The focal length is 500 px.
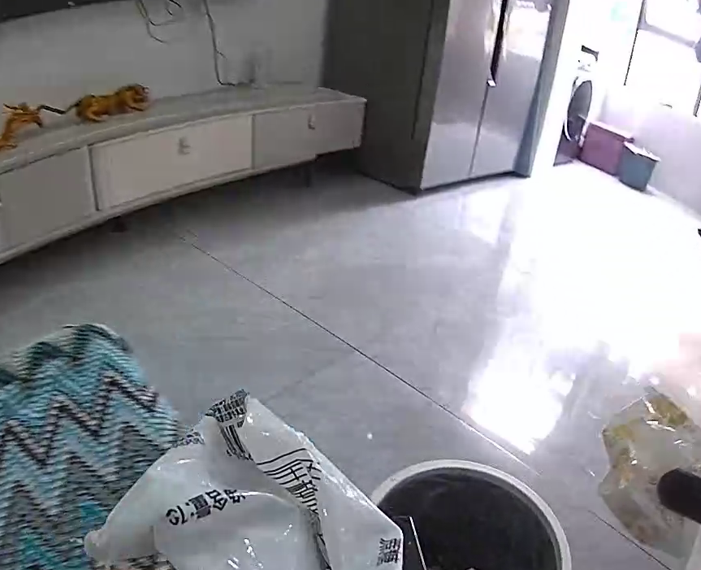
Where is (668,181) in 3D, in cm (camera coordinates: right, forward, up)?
(239.6, 324.6, 93.8)

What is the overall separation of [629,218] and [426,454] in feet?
7.483

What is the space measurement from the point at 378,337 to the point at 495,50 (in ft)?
5.091

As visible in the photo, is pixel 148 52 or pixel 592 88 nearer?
pixel 148 52

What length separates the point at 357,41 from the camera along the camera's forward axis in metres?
2.024

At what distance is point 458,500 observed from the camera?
1.863 feet

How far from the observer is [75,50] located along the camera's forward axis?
4.436 feet

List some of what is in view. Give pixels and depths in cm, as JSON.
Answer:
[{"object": "crumpled white bag", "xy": [274, 555], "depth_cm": 7.6}]

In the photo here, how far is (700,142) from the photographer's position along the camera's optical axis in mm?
2987

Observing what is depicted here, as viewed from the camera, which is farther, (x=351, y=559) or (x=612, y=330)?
(x=612, y=330)

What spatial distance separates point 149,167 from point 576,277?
149.7 centimetres

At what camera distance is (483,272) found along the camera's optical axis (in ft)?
5.244

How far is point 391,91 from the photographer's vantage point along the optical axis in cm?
200.2

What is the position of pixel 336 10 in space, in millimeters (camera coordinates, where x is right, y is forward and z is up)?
(-57, 2039, 1271)

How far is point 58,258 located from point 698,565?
183.9 centimetres

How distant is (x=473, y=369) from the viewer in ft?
3.783

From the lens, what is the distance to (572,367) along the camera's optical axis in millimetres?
1214

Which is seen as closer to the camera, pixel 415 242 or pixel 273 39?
pixel 415 242
